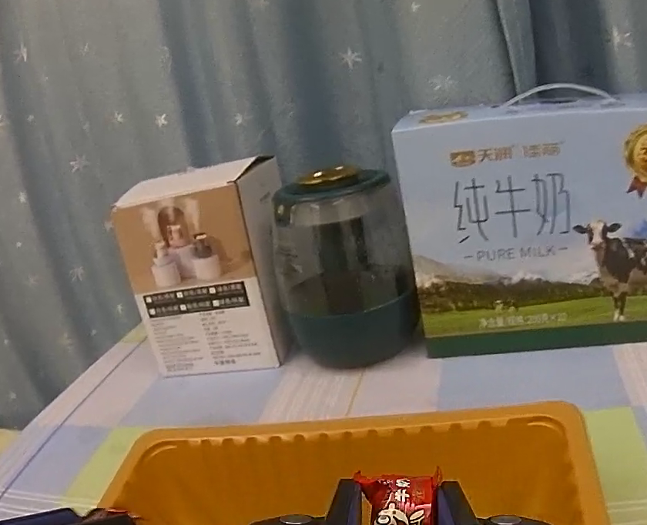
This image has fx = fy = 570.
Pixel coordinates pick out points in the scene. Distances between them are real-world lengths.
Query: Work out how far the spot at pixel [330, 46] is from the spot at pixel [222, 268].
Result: 346 millimetres
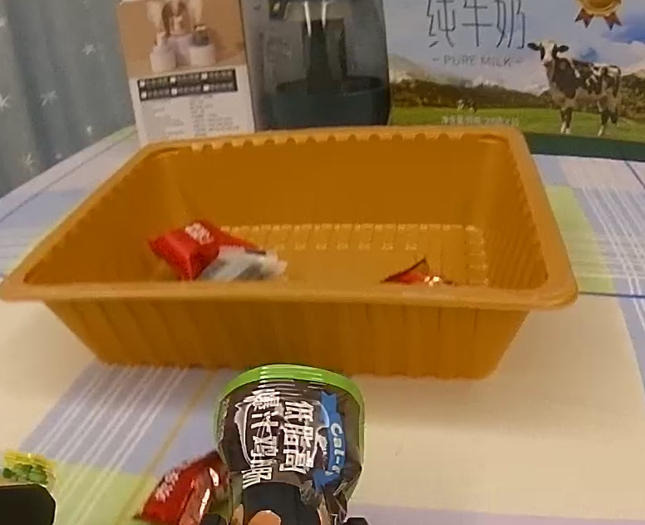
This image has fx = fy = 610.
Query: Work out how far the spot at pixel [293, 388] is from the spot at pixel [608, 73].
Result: 515 millimetres
